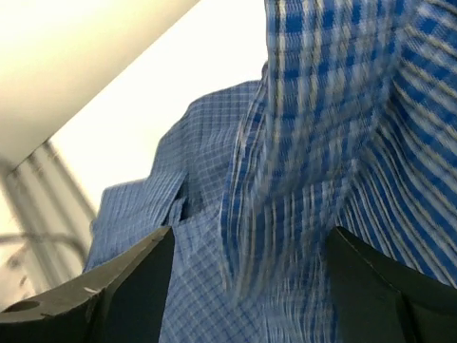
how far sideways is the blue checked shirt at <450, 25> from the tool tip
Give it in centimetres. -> Right 5.5 centimetres
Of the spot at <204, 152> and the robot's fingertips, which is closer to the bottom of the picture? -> The robot's fingertips
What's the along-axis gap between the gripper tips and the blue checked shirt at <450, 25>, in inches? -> 0.5 inches
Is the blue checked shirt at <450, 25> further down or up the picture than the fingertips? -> Up
